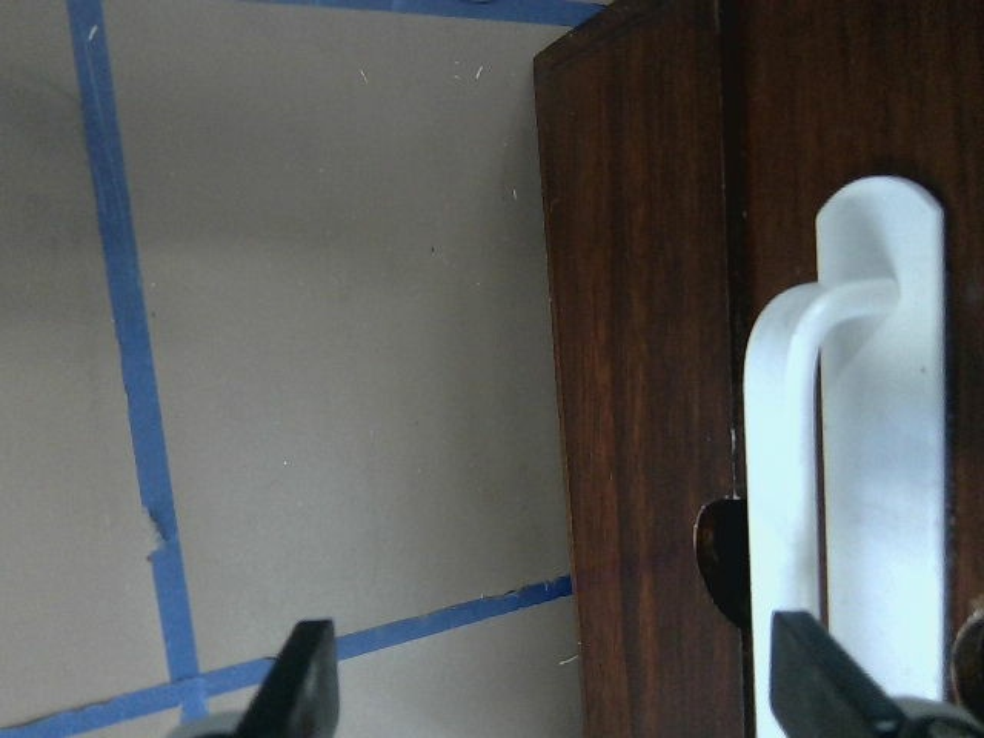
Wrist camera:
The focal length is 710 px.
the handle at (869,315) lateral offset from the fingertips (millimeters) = right 68
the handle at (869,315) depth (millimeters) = 151
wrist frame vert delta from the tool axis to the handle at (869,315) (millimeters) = up 71
